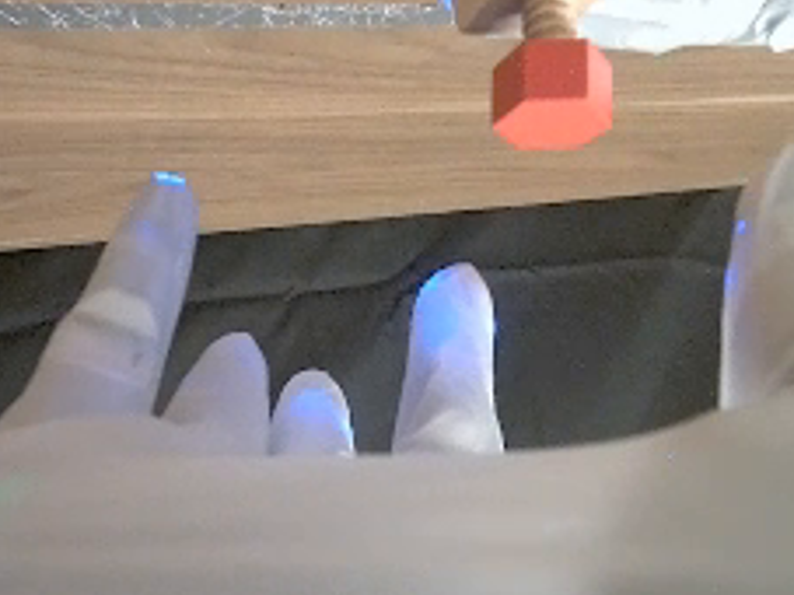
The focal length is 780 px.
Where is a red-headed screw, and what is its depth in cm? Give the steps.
Pixel: (547, 85)
Edge pixels: (505, 63), (606, 63)
Span in pixels = 606 − 505 = 101 px
True span ≈ 2.1 cm
Depth = focal length × true span / span in pixels = 780 × 2.1 / 101 = 16.2 cm
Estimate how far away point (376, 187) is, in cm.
62.8
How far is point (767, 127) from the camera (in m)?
0.71
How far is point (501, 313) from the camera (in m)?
0.72
